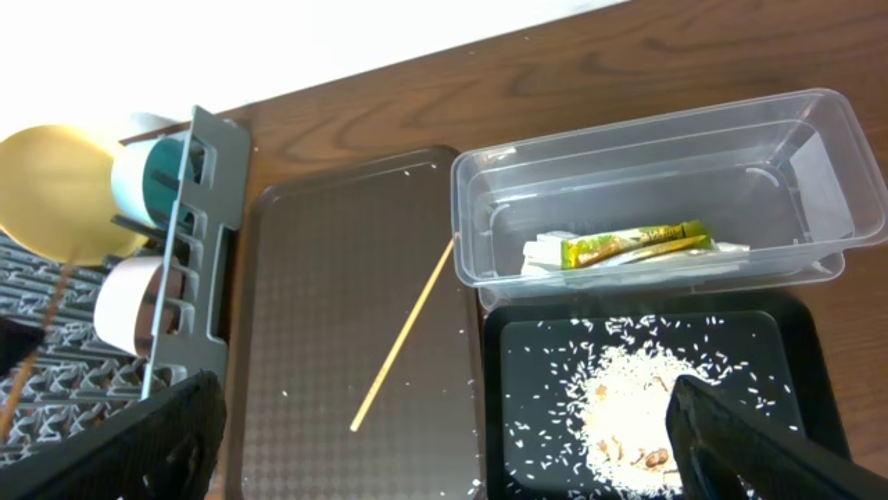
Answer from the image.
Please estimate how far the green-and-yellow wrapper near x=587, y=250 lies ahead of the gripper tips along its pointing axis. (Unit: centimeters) about 31.7 centimeters
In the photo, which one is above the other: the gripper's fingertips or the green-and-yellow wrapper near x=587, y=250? the green-and-yellow wrapper near x=587, y=250
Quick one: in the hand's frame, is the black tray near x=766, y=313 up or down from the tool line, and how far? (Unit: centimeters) 14.5 centimeters down
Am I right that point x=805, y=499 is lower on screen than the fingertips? yes
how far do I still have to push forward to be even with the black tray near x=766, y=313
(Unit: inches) about 10.4 inches
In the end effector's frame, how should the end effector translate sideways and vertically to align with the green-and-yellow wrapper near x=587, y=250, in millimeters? 138 millimeters right and 109 millimeters down
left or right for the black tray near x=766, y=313 right
